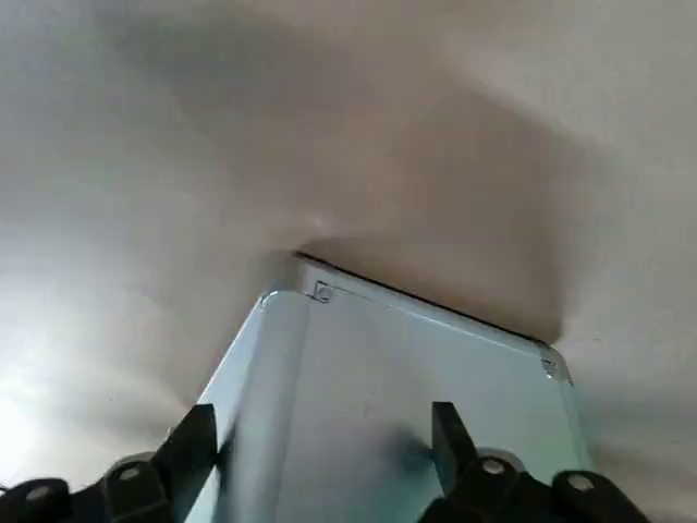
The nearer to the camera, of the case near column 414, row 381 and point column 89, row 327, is the case near column 414, row 381.
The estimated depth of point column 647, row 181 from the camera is 140 millimeters.
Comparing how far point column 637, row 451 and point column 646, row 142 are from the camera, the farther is point column 637, row 451.
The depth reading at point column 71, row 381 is 316 millimeters.
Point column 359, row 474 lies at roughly 132 millimeters from the camera.
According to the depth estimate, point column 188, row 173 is 151 millimeters from the camera.
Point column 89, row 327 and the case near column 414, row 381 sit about 197 millimeters from each other.
